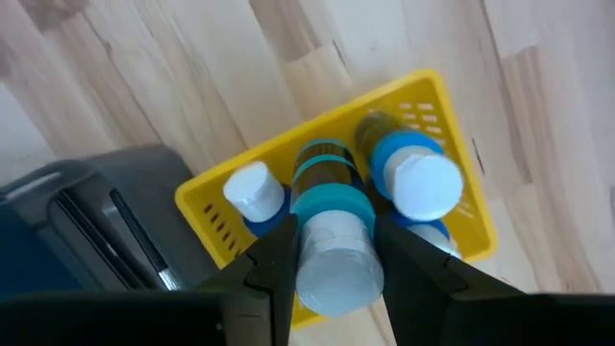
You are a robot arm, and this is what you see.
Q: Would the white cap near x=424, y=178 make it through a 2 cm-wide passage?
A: No
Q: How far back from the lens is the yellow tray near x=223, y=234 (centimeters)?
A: 19.5 cm
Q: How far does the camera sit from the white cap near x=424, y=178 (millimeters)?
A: 119 mm
